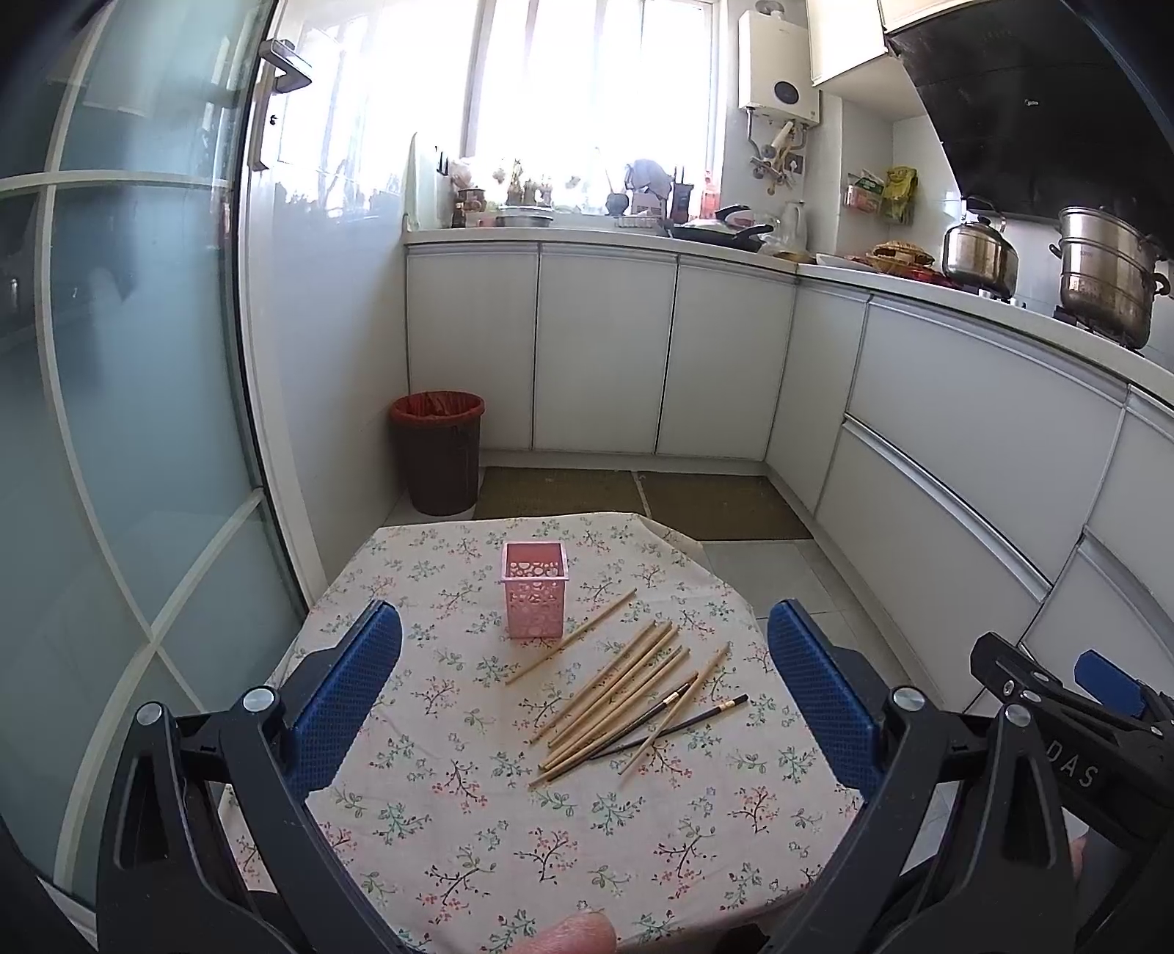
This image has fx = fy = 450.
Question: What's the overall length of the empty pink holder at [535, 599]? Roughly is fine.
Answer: 13 cm.

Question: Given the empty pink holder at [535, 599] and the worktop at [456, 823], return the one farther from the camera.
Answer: That would be the empty pink holder.

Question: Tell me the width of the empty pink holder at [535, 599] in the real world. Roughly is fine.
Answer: It's about 7 cm across.

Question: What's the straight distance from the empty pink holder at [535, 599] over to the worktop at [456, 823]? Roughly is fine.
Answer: About 27 cm.

